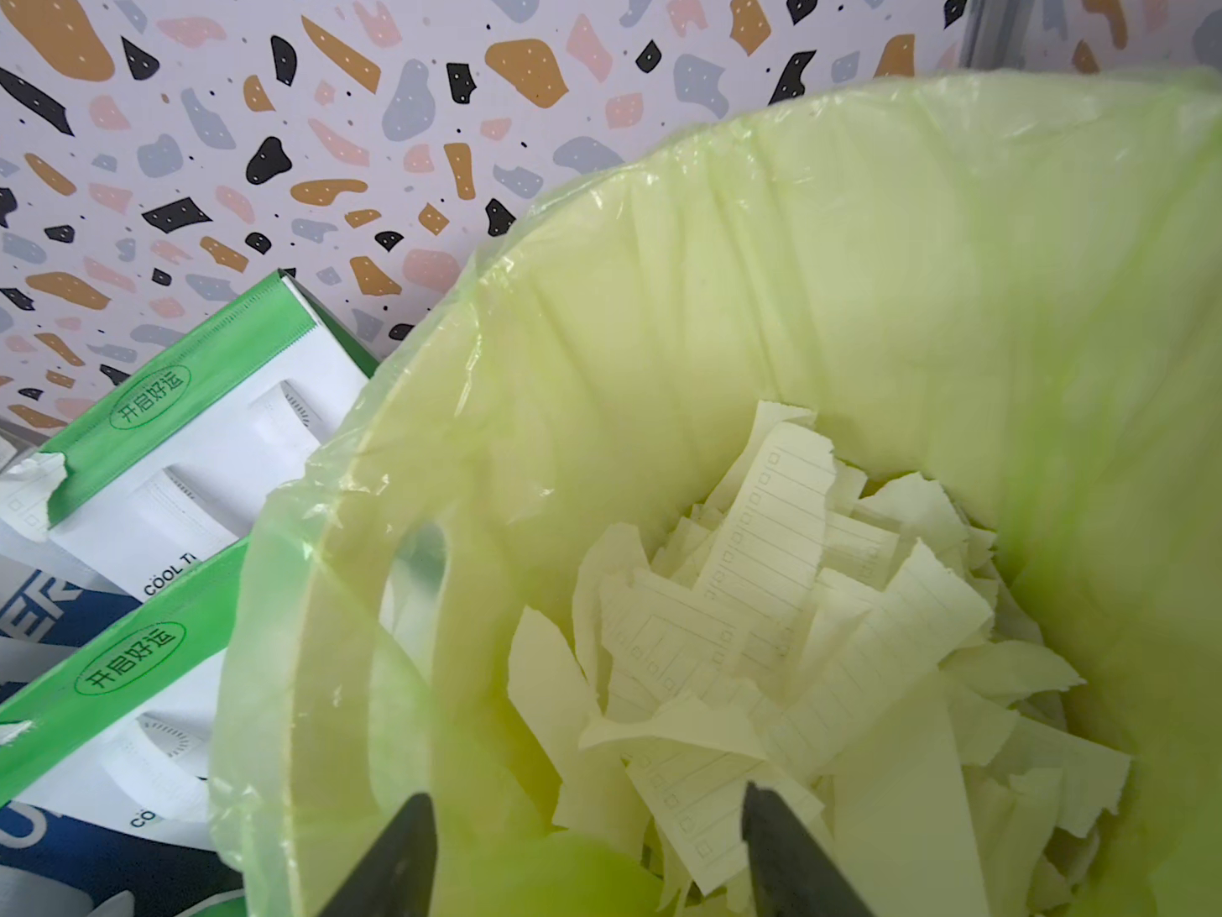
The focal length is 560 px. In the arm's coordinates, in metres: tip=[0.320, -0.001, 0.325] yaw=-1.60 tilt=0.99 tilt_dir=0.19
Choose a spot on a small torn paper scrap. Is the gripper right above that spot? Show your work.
Small torn paper scrap: at (22, 502)
Spot straight below the gripper: (714, 824)
Gap right in the image ≈ -0.330 m
Gap up in the image ≈ 0.134 m
Image right, in the arm's axes = (cos(yaw), sin(yaw)) = (cos(-1.60), sin(-1.60)) = (-0.029, -1.000)
Image up, in the arm's axes = (-sin(yaw), cos(yaw)) = (1.000, -0.029)
Move = gap right × image right + gap up × image up = -0.330 × (-0.029, -1.000) + 0.134 × (1.000, -0.029) = (0.144, 0.326) m
Target = tip + move = (0.320, -0.001) + (0.144, 0.326) = (0.464, 0.325) m
Length of the move = √(0.144² + 0.326²) = 0.356 m
Lined up (within 0.02 m)? 0.356 ≥ 0.02, so no
